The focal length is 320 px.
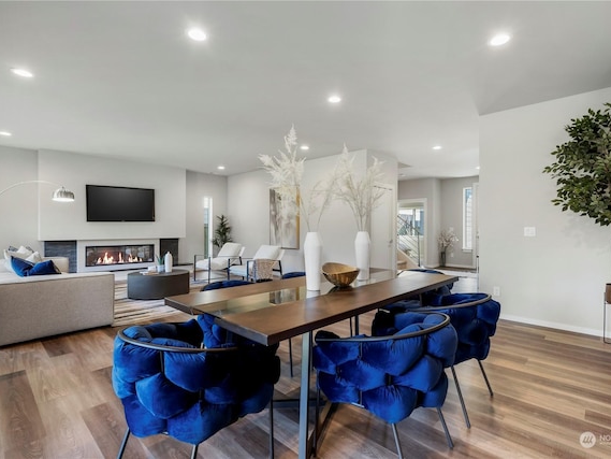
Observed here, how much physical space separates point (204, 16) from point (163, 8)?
0.27 meters

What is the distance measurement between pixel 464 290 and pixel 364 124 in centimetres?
350

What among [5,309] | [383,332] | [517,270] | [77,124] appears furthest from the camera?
[77,124]

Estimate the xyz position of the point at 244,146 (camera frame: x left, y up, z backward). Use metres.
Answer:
(1.14, 1.55, -6.14)

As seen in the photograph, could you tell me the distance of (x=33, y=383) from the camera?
2475mm

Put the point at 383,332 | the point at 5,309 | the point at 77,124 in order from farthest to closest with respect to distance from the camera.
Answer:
the point at 77,124, the point at 5,309, the point at 383,332

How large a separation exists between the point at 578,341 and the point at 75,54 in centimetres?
550

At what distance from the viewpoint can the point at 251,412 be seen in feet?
4.66

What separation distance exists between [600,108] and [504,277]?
211 cm

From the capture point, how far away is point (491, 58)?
283cm

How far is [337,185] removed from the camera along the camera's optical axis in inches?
96.2

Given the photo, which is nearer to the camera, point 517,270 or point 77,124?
point 517,270

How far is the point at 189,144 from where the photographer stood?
19.8 feet

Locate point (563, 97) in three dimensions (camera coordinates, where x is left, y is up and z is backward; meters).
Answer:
(-2.91, 1.49, -3.57)

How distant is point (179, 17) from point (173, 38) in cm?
30

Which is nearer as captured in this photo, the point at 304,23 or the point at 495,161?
the point at 304,23

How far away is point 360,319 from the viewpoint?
4085mm

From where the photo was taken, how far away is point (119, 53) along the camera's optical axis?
2874 millimetres

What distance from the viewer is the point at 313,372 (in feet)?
8.39

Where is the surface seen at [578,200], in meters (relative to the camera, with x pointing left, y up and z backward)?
(-2.67, 0.28, -3.09)

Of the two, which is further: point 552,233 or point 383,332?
point 552,233

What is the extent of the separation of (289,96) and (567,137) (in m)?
3.16

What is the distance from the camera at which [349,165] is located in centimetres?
229
